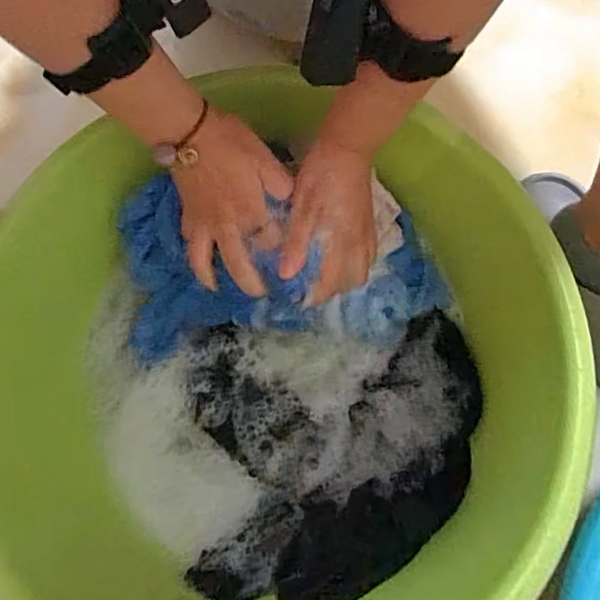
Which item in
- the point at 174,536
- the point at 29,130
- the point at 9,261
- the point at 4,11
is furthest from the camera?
the point at 29,130

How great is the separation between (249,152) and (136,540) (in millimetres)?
329

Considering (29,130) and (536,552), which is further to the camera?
(29,130)

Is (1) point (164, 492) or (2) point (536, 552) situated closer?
(2) point (536, 552)

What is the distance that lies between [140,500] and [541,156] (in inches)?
23.98

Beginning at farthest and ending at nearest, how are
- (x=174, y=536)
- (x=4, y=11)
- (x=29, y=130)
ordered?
(x=29, y=130) > (x=174, y=536) > (x=4, y=11)

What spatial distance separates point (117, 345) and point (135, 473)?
0.113 m

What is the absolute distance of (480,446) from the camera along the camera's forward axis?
0.487 m

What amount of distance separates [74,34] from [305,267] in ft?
0.771

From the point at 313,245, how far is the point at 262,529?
239 millimetres

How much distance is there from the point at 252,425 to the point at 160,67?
1.081 ft

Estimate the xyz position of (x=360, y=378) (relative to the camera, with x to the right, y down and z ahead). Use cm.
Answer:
(5.5, 6.6, 53.8)

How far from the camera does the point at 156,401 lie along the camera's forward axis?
0.542 metres

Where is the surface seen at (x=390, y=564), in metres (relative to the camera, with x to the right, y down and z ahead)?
(0.068, 0.192, 0.471)

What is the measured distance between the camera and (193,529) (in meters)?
0.508

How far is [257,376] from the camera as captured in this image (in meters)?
0.552

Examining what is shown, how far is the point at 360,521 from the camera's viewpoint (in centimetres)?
49.0

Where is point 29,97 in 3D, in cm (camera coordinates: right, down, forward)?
(-34.5, -25.8, 66.5)

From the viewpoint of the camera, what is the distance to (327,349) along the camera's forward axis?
55.2 centimetres

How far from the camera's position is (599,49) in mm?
661

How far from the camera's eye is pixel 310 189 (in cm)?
43.0

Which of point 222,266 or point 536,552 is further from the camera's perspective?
point 222,266

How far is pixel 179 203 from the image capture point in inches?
18.33
